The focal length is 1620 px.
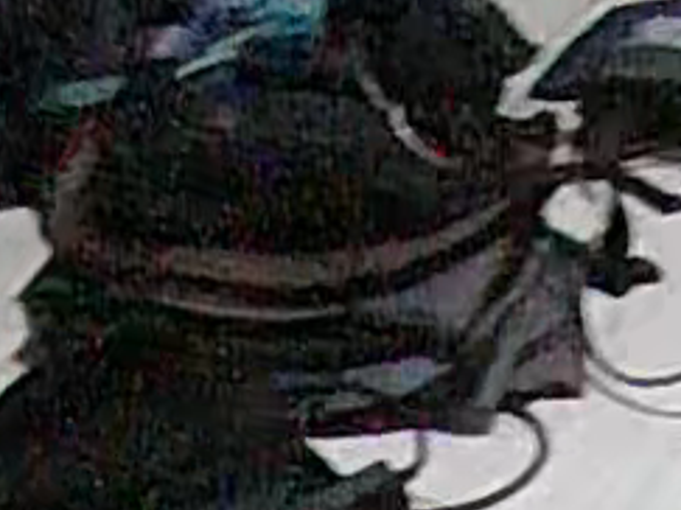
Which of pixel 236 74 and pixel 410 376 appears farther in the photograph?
pixel 236 74

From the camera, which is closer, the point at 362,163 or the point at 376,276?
the point at 376,276

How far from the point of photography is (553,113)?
1.429 meters

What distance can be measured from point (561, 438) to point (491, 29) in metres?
0.641

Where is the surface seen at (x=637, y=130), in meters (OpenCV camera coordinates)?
(0.259, -0.108, 1.439)

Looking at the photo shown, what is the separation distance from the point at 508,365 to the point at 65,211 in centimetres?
46.0

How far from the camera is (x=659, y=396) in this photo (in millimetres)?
1016

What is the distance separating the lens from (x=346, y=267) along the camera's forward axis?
99.8cm

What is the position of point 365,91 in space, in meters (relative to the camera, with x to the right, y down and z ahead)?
(0.017, -0.114, 1.139)

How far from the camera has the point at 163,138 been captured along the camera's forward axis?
1249mm

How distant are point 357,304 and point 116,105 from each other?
348mm

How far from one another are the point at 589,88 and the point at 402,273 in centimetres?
47.4

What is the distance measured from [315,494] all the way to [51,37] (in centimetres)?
61.0

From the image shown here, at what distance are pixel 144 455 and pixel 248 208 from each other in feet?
1.250

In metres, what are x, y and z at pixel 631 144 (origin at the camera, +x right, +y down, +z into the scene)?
(0.252, -0.095, 1.423)

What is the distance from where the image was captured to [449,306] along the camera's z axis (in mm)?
1006

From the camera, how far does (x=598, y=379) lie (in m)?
1.019

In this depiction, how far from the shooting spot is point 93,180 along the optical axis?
4.278ft

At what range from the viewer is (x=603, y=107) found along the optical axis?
1.399 meters

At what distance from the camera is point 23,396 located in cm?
94.1
